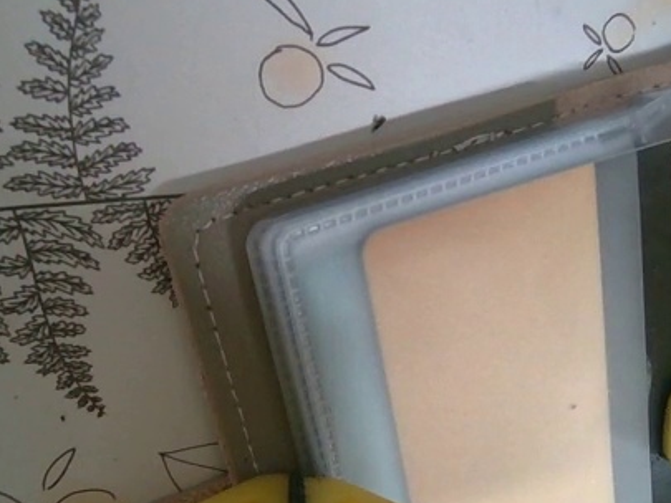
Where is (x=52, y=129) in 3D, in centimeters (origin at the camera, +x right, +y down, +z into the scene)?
(-3.3, -1.4, 7.3)

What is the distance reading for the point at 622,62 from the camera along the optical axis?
4.03 inches

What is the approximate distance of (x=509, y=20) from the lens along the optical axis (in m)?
0.093

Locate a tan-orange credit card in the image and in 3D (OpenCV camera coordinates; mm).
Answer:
[486, 356], at (22, 15, 96)

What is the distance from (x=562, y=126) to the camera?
0.095 m

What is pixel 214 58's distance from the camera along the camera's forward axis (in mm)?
79

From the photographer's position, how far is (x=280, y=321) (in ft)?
0.275

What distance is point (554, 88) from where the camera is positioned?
9.9cm

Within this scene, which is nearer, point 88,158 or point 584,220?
point 88,158

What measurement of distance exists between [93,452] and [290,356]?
30 mm

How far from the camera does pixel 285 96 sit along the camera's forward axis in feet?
0.273

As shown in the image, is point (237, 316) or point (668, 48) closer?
point (237, 316)

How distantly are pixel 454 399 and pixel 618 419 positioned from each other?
3.1cm

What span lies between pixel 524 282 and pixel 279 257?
0.037 metres

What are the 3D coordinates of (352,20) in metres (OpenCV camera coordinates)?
(0.002, -0.030, 0.084)

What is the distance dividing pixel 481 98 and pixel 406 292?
30 millimetres

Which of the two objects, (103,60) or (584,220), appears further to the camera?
(584,220)

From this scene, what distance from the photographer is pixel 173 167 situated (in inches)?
3.14
